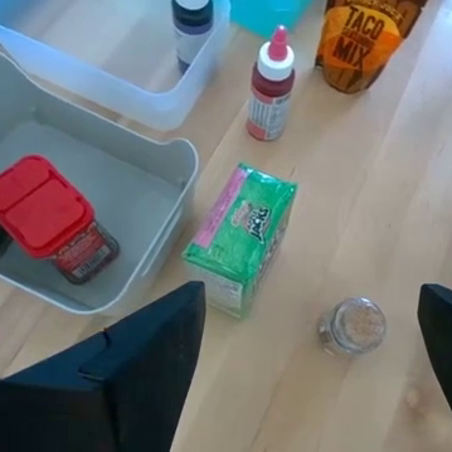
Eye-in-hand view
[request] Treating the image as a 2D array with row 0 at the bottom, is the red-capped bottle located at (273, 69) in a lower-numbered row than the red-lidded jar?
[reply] no
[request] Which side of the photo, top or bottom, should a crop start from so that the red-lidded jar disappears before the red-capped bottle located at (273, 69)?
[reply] bottom
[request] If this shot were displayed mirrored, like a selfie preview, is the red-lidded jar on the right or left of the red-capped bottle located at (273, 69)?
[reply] right
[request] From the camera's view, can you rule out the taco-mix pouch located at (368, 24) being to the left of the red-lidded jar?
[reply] yes
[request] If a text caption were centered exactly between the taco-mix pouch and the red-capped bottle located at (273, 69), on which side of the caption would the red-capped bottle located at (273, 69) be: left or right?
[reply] left
